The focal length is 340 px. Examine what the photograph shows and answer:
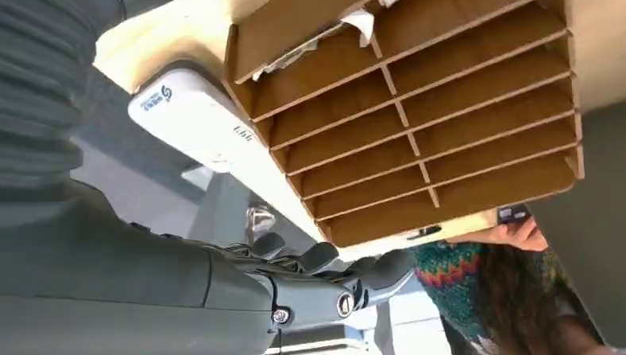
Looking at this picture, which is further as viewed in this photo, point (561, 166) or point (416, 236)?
point (416, 236)

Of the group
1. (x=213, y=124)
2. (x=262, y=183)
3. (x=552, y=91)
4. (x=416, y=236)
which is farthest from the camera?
(x=416, y=236)

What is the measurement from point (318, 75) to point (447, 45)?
0.279 ft

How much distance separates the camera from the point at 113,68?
0.972ft

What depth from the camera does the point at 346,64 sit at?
22.2cm

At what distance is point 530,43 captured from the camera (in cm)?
19.4

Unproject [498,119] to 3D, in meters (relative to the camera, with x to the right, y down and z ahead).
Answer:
(0.125, -0.039, 0.231)

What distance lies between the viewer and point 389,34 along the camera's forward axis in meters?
0.217

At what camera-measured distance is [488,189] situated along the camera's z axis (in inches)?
10.19

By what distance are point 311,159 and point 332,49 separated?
7.9cm

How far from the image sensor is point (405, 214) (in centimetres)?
28.0

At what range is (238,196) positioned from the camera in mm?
1646

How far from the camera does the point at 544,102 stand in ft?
0.730

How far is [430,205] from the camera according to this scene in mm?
273

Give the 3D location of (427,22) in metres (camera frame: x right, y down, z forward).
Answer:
(0.069, -0.093, 0.206)

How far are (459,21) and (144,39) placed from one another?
0.774 ft

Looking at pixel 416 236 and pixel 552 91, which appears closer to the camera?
pixel 552 91

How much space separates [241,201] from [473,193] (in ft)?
4.815

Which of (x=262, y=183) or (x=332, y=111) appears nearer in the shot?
(x=332, y=111)

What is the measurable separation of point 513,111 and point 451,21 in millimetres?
78

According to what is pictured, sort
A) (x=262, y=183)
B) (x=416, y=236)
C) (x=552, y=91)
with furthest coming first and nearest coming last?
(x=416, y=236) > (x=262, y=183) > (x=552, y=91)

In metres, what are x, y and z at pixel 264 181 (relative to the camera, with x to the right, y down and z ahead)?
(-0.064, 0.005, 0.454)

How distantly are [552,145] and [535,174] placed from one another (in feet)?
0.092
